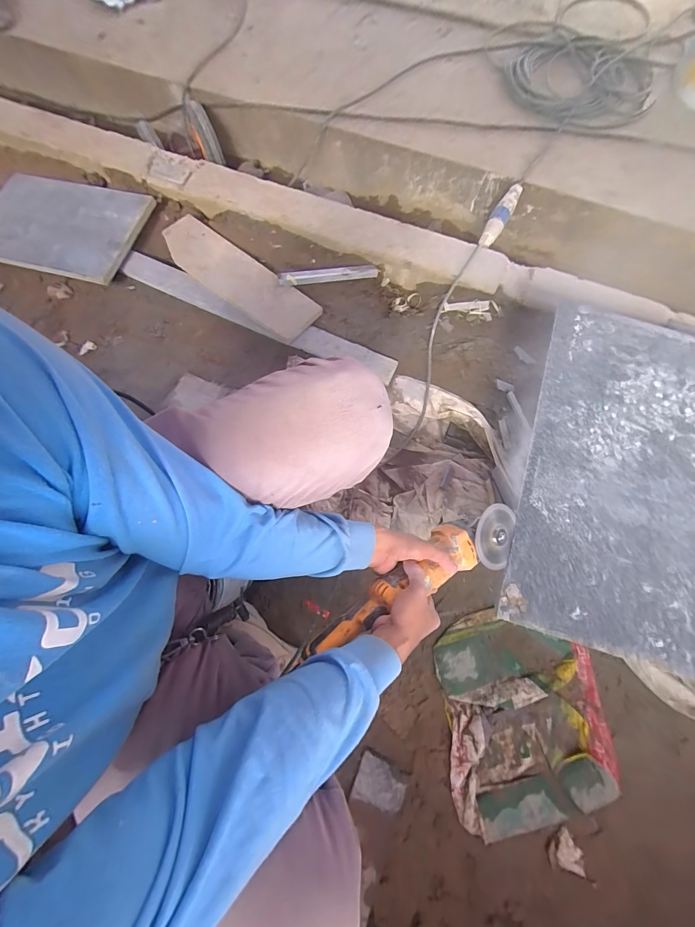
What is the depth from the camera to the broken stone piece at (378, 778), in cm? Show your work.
Edges: (356, 774), (405, 793)
Physical size parallel to the image plane: about 10.5 cm
Size in pixels = sqrt((405 - 356)^2 + (793 - 774)^2) = 53 px
Focal length: about 330 px
Distance from the camera = focal length * physical size / size in pixels = 330 * 10.5 / 53 = 65.4 cm
